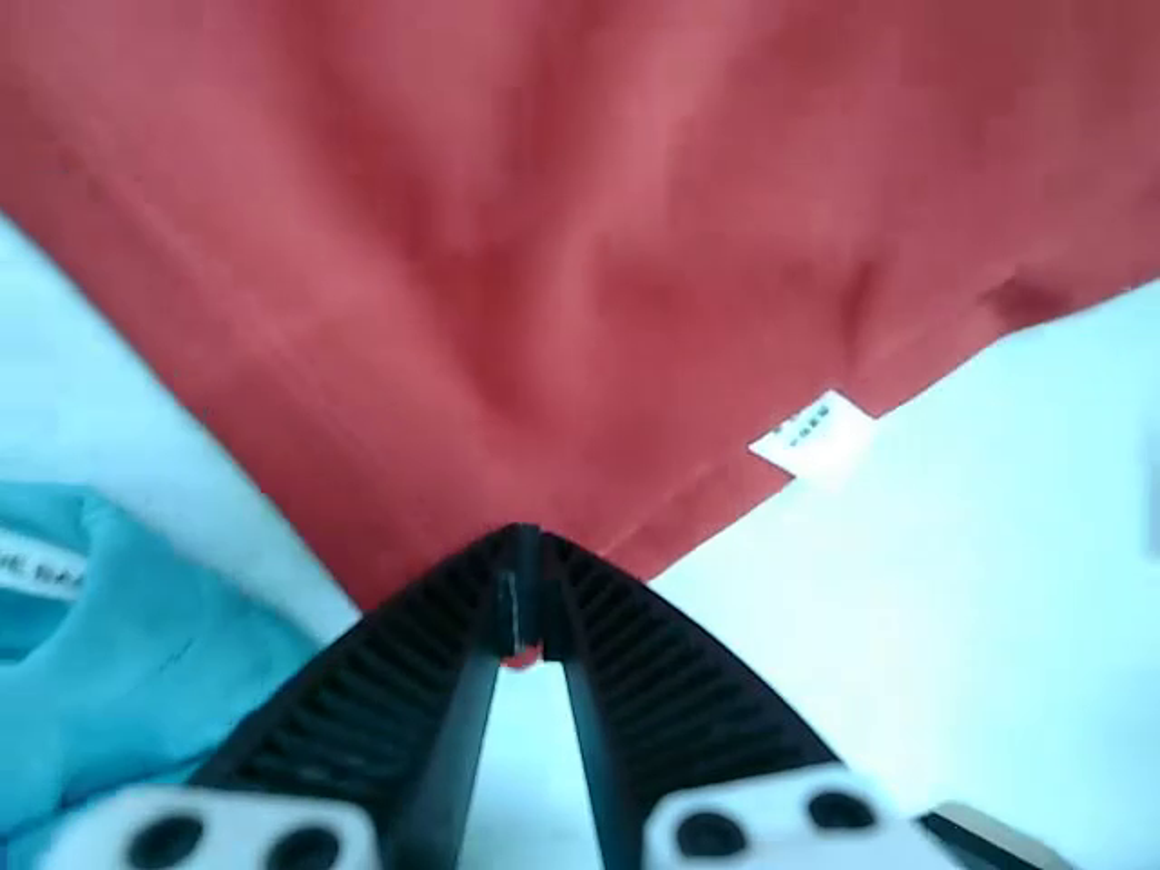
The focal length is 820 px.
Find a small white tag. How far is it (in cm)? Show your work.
Pixel: (814, 435)
Edges: (790, 472), (841, 395)
Apparent size = √((841 − 790)² + (472 − 395)²) = 92 px
Real size ≈ 1.5 cm
Distance from the camera = focal length × real size ÷ apparent size = 820 × 1.5 ÷ 92 = 13.4 cm
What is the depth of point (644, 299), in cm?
12.7
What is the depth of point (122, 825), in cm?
7.1
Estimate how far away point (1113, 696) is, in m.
0.16
